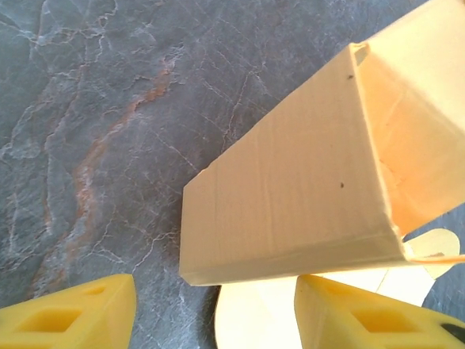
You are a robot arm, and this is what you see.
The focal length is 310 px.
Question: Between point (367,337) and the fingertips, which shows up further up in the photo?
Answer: The fingertips are further up in the photo.

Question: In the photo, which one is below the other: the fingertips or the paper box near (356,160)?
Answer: In the photo, the fingertips are below the paper box near (356,160).

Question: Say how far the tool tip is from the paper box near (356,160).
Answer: 5.7 centimetres in a straight line.

